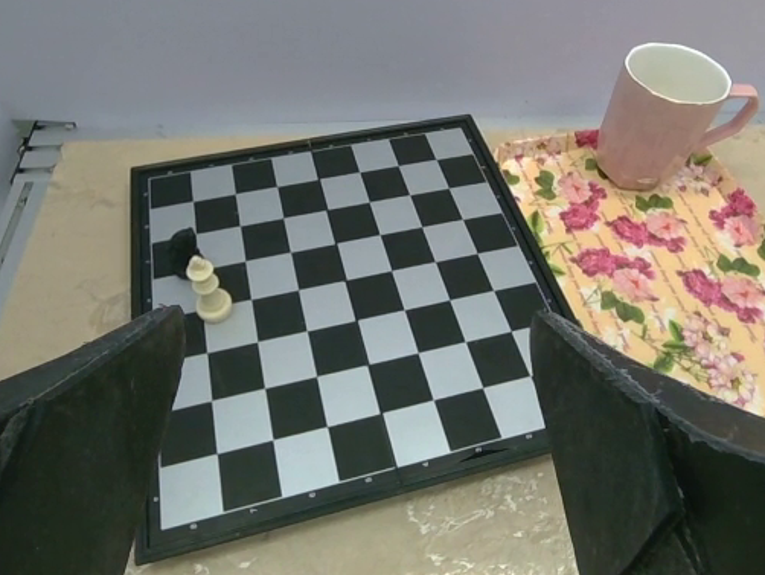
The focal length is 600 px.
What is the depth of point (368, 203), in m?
0.502
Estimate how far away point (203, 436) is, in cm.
37.8
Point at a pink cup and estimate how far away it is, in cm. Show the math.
Position in the image: (639, 133)
Edge pixels: (621, 186), (709, 58)
Size in pixels = sqrt((709 - 621)**2 + (186 - 58)**2) = 155 px
True size ~ 12.7 cm
Depth = focal length * true size / size in pixels = 600 * 12.7 / 155 = 49.2 cm
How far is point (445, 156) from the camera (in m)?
0.540
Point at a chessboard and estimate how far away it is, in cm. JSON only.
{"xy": [364, 377], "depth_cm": 40.6}
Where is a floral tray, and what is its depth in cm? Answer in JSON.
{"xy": [675, 273], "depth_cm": 48.9}
